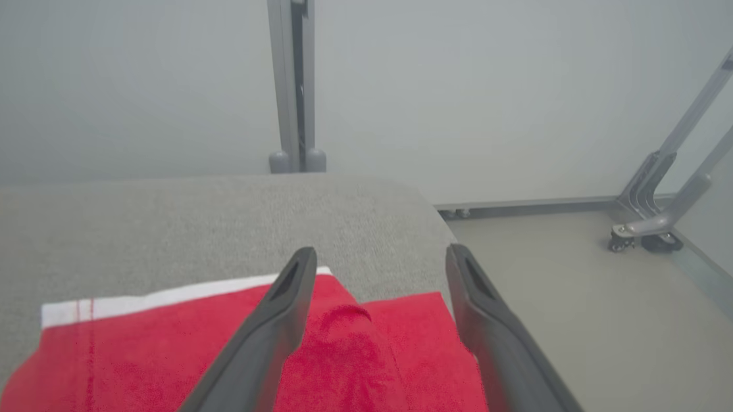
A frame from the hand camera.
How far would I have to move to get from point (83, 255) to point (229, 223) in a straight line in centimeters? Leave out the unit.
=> 10
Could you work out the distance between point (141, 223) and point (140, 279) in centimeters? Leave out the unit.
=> 7
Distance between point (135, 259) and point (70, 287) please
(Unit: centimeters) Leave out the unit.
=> 4
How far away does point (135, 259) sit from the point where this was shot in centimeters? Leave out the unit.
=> 24
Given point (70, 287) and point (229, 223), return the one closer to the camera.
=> point (70, 287)
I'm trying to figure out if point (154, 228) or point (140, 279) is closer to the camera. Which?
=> point (140, 279)
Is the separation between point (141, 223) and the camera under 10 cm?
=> no
